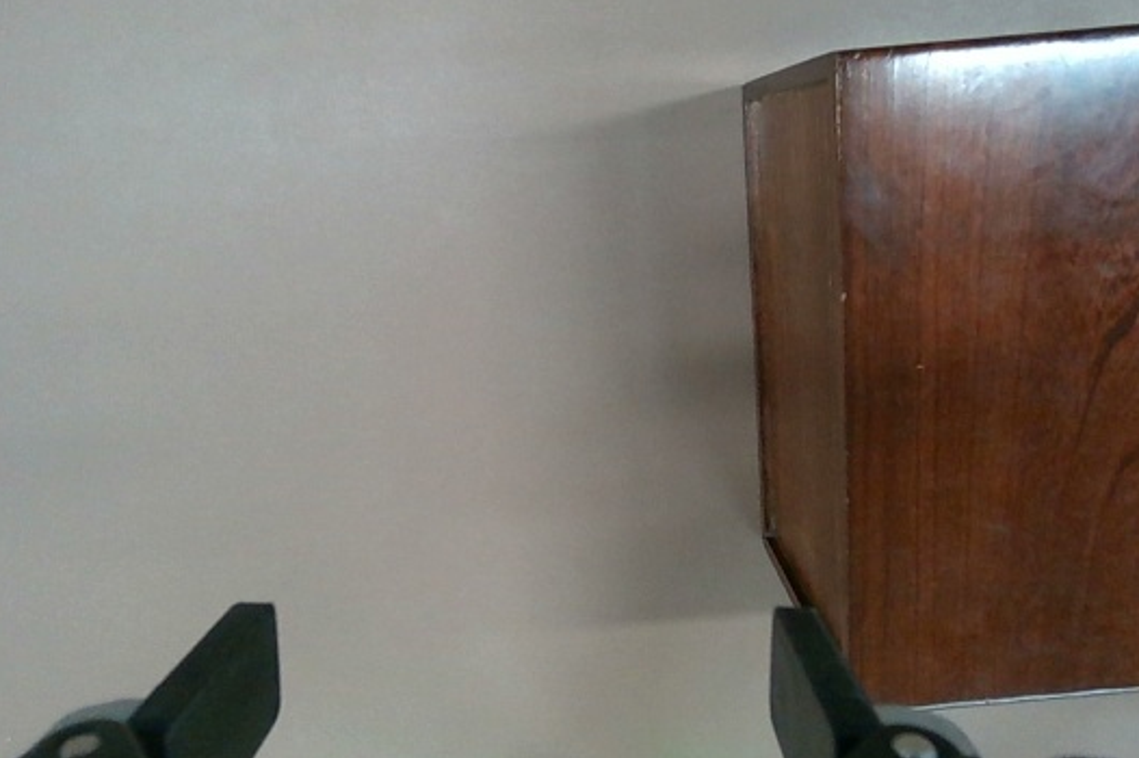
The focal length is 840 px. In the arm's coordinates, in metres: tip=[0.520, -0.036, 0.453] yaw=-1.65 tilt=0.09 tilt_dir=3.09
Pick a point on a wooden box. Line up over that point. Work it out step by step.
Wooden box: at (1010, 228)
Where the gripper would land: (561, 309)
Gap right in the picture ≈ 0.215 m
Gap up in the picture ≈ 0.067 m
Picture right, in the arm's axes = (cos(yaw), sin(yaw)) = (cos(-1.65), sin(-1.65)) = (-0.079, -0.997)
Picture up, in the arm's axes = (-sin(yaw), cos(yaw)) = (0.997, -0.079)
Move = gap right × picture right + gap up × picture up = 0.215 × (-0.079, -0.997) + 0.067 × (0.997, -0.079) = (0.050, -0.220) m
New position = tip + move = (0.520, -0.036) + (0.050, -0.220) = (0.570, -0.256) m
Length of the move = √(0.050² + (-0.220)²) = 0.226 m
Lined up to begin with (within 0.02 m)? 0.226 ≥ 0.02, so no
